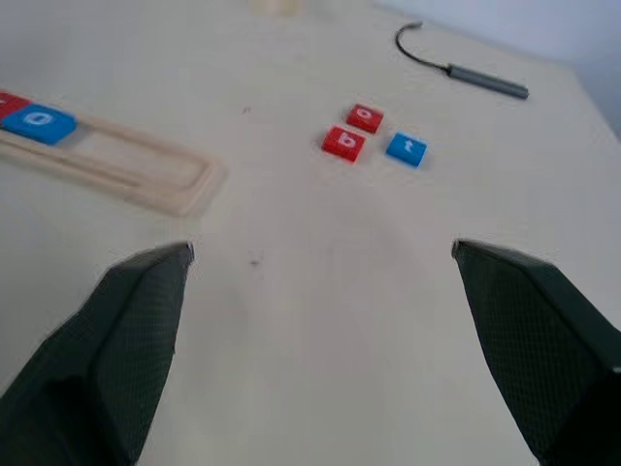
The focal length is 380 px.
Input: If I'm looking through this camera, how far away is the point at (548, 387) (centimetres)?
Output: Approx. 6.6 centimetres
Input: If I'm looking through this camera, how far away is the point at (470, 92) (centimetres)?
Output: Approx. 50.0 centimetres
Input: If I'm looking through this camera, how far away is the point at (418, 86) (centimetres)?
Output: Approx. 47.5 centimetres
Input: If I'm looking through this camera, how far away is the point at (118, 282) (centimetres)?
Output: Approx. 7.1 centimetres
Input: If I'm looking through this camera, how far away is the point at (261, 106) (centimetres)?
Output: Approx. 36.9 centimetres
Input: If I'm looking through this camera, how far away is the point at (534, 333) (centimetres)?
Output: Approx. 7.0 centimetres
